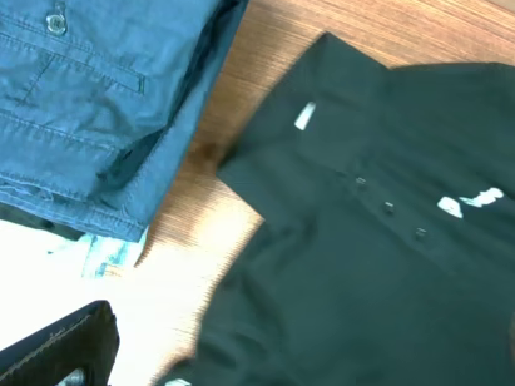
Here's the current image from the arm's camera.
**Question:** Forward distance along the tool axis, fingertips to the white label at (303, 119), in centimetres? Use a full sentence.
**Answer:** The axial distance from the jaws to the white label at (303, 119) is 28.9 cm.

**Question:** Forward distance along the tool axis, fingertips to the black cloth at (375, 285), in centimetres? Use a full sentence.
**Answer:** The axial distance from the jaws to the black cloth at (375, 285) is 22.1 cm.

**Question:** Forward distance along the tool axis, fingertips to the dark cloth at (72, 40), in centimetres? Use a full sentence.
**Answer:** The axial distance from the jaws to the dark cloth at (72, 40) is 22.5 cm.

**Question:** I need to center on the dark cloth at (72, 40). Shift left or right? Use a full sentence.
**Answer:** To grasp the dark cloth at (72, 40), the jaws have to slide left.

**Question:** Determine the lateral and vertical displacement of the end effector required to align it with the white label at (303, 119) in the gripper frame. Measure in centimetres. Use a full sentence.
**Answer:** To line the gripper up with the white label at (303, 119) in its own frame, it should move 1.1 cm left and 4.5 cm down.

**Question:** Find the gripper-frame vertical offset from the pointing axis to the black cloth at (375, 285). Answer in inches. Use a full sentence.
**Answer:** For the arm to point straight at the black cloth at (375, 285), its up/down shift in the gripper's frame is 7.1 in down.

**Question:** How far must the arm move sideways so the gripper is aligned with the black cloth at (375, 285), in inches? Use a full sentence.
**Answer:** The side-to-side move that centers the gripper on the black cloth at (375, 285) is 2.1 in right.

